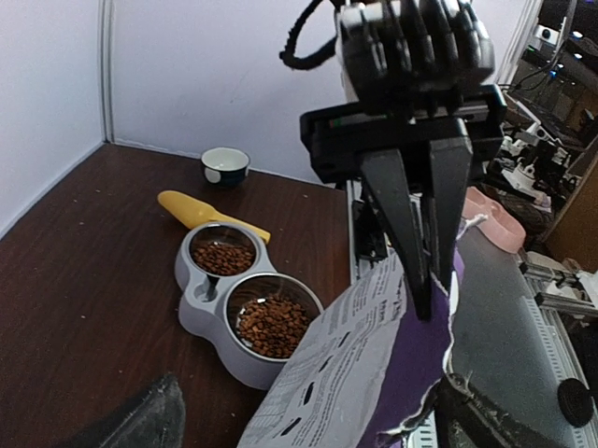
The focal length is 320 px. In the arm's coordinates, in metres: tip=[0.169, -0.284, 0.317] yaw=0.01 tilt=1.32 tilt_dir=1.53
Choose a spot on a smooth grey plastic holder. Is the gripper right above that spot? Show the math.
Smooth grey plastic holder: at (200, 308)
Where the gripper would land: below the image
Error right in the image ≈ -0.100 m
Error up in the image ≈ 0.206 m
Image right, in the arm's axes = (cos(yaw), sin(yaw)) = (cos(0.01), sin(0.01)) = (1.000, 0.010)
Image up, in the arm's axes = (-sin(yaw), cos(yaw)) = (-0.010, 1.000)
Move = error right × image right + error up × image up = -0.100 × (1.000, 0.010) + 0.206 × (-0.010, 1.000) = (-0.102, 0.205) m
New position = tip + move = (0.169, -0.284) + (-0.102, 0.205) = (0.067, -0.079) m
Length of the move = √((-0.102)² + 0.205²) = 0.229 m
Lined up (within 0.02 m)? 0.229 ≥ 0.02, so no
